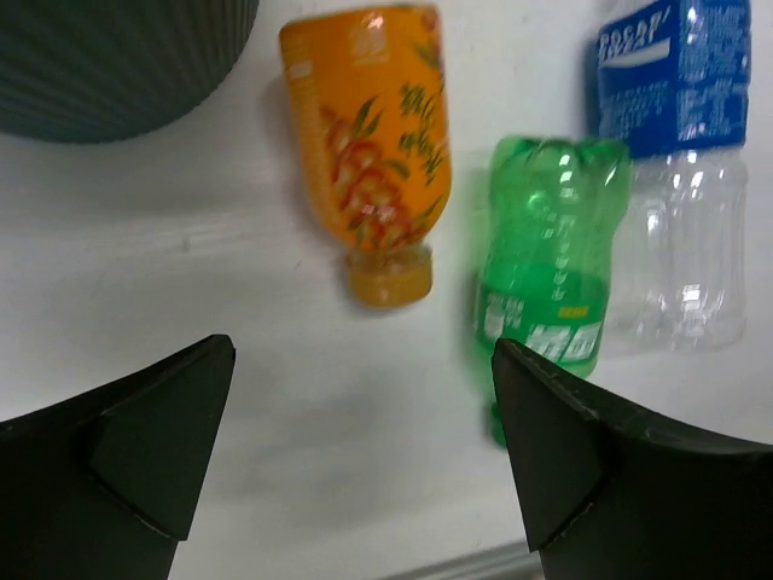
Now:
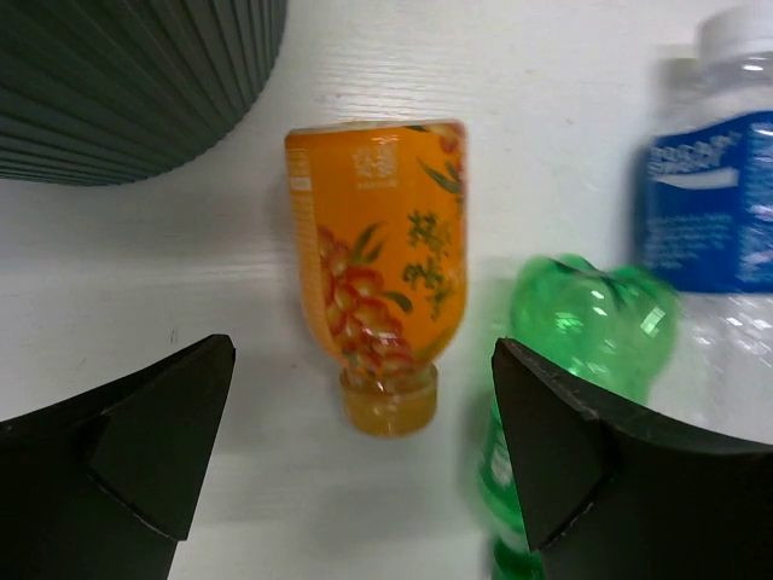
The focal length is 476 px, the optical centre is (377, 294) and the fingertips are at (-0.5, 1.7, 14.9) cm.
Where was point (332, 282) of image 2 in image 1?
[336, 158]
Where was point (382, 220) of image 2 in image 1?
[377, 94]
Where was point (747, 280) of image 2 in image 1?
[686, 139]
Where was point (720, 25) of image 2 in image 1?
out of view
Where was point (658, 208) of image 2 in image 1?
[607, 89]
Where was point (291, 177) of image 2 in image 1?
[290, 67]
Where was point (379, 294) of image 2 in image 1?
[380, 163]
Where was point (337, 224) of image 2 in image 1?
[338, 101]
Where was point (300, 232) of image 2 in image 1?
[302, 118]
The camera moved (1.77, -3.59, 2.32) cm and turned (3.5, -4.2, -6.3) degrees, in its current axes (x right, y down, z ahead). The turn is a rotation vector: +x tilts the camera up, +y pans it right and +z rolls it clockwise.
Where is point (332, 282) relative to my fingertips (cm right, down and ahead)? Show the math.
In image 1: (336, 158)
Lens distortion: small
Without the rotation = (336, 158) rotated by (-3.5, 4.2, 6.3) degrees = (385, 188)
Disparity in y = 188 − 282 = -94 px
Pixels from centre = 188 − 294 = -106 px
Depth = (focal length × move down − pixels from centre × move ahead) ÷ disparity = (476 × (-3.59) − (-106) × 2.32) ÷ (-94) = (-1708.84 − (-245.92)) ÷ (-94) = -1462.92 ÷ (-94) = 15.6 cm
Right of the camera = (x − centre x) × depth ÷ focal length = (332 − 377) × 15.6 ÷ 476 = -1.5 cm
Down from the camera = (y − centre y) × depth ÷ focal length = (282 − 294) × 15.6 ÷ 476 = -0.4 cm
Offset = (right, down, depth) − fingertips = (-1.5, -0.4, 15.6) − (-0.5, 1.7, 14.9) = (-1.0, -2.1, 0.7) cm
Between the fingers? no
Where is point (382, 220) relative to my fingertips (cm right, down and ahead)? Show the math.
In image 1: (377, 94)
Lens distortion: small
Without the rotation = (377, 94) rotated by (-3.5, 4.2, 6.3) degrees = (431, 130)
Disparity in y = 130 − 220 = -90 px
Pixels from centre = 130 − 294 = -164 px
Depth = (focal length × move down − pixels from centre × move ahead) ÷ disparity = (476 × (-3.59) − (-164) × 2.32) ÷ (-90) = (-1708.84 − (-380.48)) ÷ (-90) = -1328.36 ÷ (-90) = 14.8 cm
Right of the camera = (x − centre x) × depth ÷ focal length = (382 − 377) × 14.8 ÷ 476 = 0.2 cm
Down from the camera = (y − centre y) × depth ÷ focal length = (220 − 294) × 14.8 ÷ 476 = -2.3 cm
Offset = (right, down, depth) − fingertips = (0.2, -2.3, 14.8) − (-0.5, 1.7, 14.9) = (0.7, -4.0, -0.1) cm
Between the fingers? no
